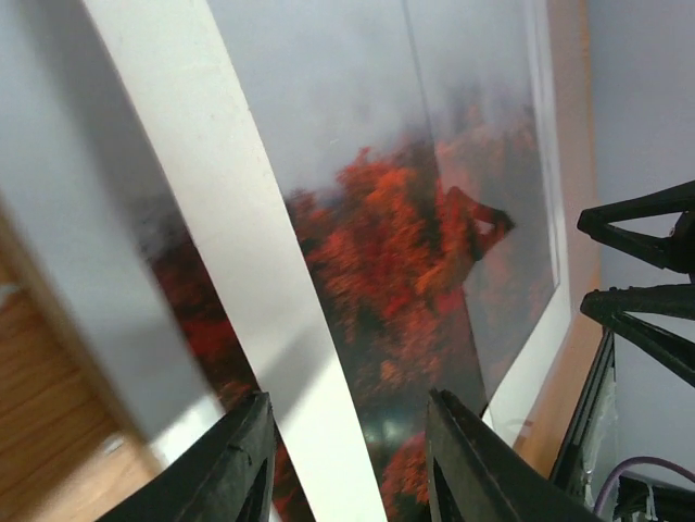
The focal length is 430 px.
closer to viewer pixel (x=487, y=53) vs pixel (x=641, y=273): pixel (x=487, y=53)
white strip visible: true
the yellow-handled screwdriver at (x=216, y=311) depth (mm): yellow-handled screwdriver not visible
